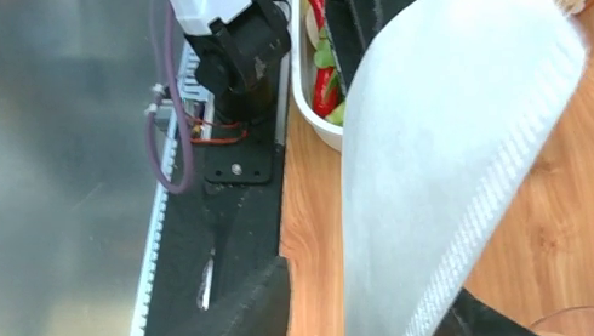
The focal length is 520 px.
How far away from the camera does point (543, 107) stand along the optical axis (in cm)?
6.5

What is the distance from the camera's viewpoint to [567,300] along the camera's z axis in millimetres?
474

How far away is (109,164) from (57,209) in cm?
6.9

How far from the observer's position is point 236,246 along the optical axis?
525mm

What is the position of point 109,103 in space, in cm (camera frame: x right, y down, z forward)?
(-21.0, -7.2, 62.7)

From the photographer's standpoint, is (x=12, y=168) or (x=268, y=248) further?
(x=12, y=168)

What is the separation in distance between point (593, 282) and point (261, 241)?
335mm

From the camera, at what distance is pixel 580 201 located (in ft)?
1.723

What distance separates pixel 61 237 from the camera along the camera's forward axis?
1.792ft

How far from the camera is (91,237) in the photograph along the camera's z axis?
1.784ft

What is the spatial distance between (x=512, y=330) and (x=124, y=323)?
1.541 ft

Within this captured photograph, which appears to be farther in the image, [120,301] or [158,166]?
[158,166]

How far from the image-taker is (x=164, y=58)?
2.156ft

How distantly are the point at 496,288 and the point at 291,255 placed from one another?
20.5cm

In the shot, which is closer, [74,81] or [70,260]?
[70,260]

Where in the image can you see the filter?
[443,161]

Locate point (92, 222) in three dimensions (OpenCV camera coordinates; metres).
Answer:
(-0.205, 0.057, 0.552)

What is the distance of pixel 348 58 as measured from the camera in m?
0.186
